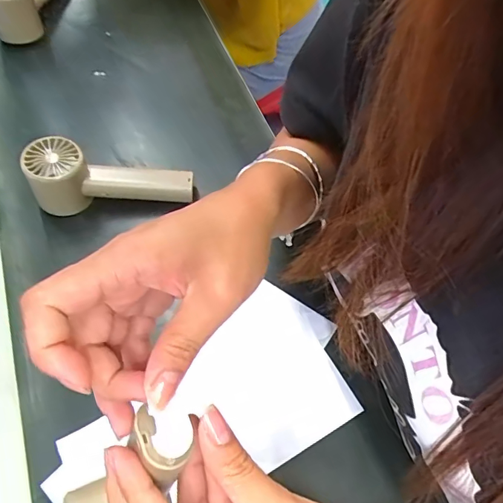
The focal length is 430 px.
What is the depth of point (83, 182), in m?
0.418
